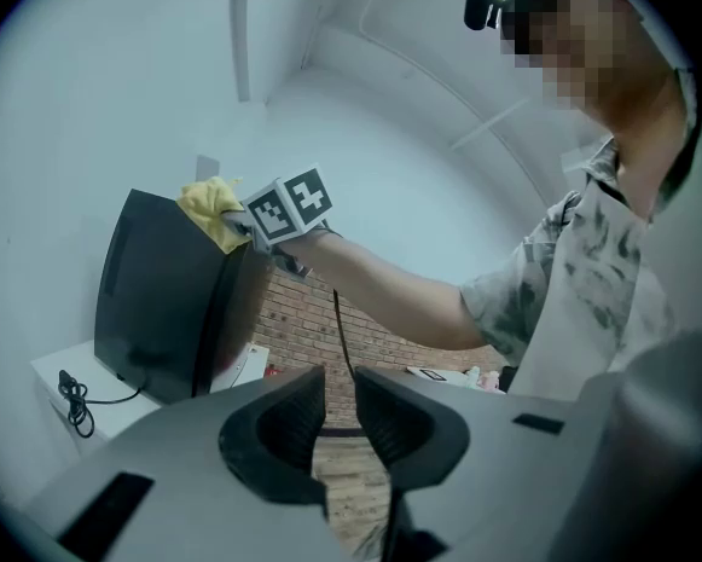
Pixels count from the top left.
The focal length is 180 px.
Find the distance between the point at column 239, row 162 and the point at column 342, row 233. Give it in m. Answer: 0.82 m
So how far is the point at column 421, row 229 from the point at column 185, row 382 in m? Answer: 1.61 m
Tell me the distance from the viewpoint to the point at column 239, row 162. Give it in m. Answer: 0.91 m
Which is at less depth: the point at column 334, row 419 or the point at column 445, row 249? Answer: the point at column 334, row 419
